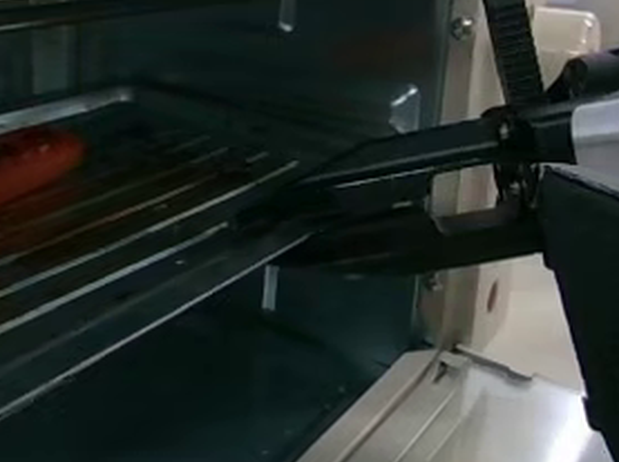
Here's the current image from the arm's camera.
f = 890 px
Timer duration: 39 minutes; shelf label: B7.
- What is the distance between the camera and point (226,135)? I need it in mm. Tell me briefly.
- Close to 375 mm.
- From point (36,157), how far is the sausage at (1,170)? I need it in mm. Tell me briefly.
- Somewhere around 16 mm.
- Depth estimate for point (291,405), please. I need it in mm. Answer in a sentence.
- It's roughly 340 mm from the lens.
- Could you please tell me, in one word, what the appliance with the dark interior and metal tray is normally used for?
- Cooking
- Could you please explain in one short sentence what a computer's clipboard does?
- It temporarily holds copied or cut data so that it can be pasted elsewhere.
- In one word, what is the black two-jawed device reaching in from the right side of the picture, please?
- Gripper
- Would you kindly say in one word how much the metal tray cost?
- Unknown
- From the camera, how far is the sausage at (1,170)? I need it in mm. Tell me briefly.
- About 288 mm from the camera.
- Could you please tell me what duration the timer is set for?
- The timer is set for 39 minutes.
